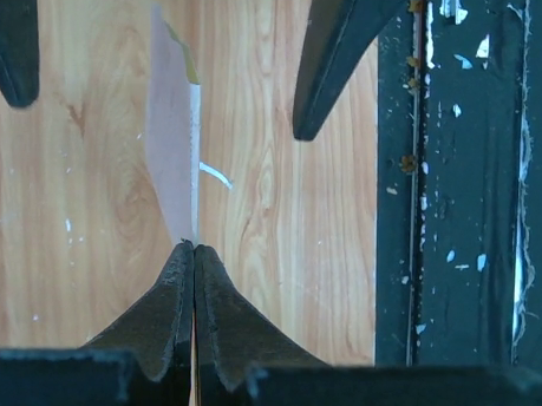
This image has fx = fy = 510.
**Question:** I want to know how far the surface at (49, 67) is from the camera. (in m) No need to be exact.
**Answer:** 0.33 m.

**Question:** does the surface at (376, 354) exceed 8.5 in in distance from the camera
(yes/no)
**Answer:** Yes.

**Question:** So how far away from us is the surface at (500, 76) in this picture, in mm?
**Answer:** 358 mm.

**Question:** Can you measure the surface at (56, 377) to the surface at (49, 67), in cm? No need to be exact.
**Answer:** 35 cm.

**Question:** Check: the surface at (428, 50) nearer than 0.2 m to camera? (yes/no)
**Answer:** No.

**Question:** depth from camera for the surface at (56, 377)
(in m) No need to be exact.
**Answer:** 0.03 m.

